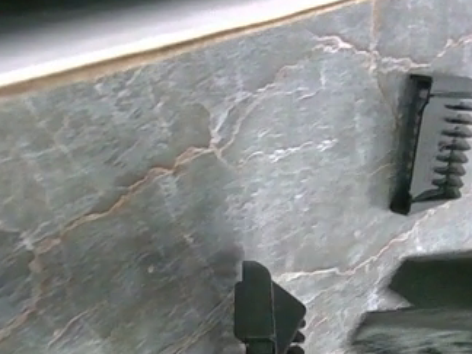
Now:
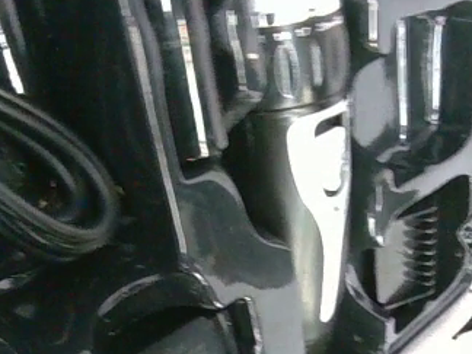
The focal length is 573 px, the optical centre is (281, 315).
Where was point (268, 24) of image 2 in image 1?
out of view
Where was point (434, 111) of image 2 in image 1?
out of view
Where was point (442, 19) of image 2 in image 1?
out of view
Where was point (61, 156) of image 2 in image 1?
out of view
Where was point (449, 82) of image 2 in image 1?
out of view
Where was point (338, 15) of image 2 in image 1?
out of view
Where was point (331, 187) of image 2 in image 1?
out of view
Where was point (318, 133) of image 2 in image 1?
out of view
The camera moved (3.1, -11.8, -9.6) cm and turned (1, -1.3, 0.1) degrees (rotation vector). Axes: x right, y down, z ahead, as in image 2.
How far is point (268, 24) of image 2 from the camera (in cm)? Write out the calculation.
Match in image 1: out of view, so can't triangulate
Estimated depth ~ 13.1 cm
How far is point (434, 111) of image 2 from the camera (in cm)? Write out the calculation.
Match in image 1: out of view, so can't triangulate
Estimated depth ~ 20.3 cm
